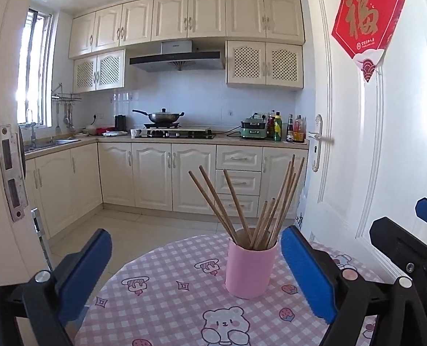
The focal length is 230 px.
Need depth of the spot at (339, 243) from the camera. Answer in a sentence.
The camera is 69 cm from the spot at (339, 243).
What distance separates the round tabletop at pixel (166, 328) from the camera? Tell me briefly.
Depth: 27 cm.
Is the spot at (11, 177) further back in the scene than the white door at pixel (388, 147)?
nope
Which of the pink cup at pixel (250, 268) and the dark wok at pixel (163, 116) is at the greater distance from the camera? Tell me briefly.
the dark wok
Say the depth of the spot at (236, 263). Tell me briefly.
34 cm.
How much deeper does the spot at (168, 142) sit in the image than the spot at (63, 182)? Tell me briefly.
Around 40 cm deeper.
